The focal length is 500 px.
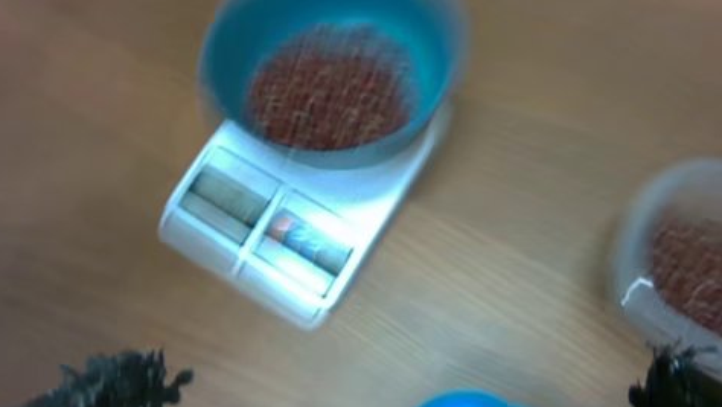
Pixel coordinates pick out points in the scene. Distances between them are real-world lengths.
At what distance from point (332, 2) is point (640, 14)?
0.275 metres

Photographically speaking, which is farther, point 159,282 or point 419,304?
point 159,282

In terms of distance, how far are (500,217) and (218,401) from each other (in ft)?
0.788

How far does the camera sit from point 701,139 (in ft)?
1.213

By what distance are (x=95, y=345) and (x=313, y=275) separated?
0.552ft

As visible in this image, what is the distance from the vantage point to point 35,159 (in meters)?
0.442

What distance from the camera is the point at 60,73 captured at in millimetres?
473

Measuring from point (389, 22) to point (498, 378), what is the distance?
0.274 m

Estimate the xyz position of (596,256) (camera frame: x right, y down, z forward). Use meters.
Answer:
(0.173, 0.039, 0.349)

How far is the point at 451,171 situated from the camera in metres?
0.388

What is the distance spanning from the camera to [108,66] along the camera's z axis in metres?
0.469

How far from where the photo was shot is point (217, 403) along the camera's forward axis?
0.350 meters

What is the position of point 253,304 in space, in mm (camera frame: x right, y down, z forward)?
(-78, 74, 372)

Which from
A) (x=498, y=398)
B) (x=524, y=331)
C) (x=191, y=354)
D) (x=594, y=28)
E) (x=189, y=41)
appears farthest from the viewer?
(x=189, y=41)

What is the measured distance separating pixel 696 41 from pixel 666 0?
0.164 ft

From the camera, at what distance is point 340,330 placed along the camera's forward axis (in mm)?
356

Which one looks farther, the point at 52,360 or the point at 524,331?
the point at 52,360

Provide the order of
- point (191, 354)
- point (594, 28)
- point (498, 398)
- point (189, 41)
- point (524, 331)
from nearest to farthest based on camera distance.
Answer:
point (498, 398)
point (524, 331)
point (191, 354)
point (594, 28)
point (189, 41)

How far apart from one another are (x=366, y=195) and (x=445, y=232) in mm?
66

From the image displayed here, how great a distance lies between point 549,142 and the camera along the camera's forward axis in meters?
0.386

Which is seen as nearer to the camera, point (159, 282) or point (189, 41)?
point (159, 282)

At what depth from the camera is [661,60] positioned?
1.312 ft

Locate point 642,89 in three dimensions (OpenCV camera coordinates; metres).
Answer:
(0.236, -0.096, 0.392)
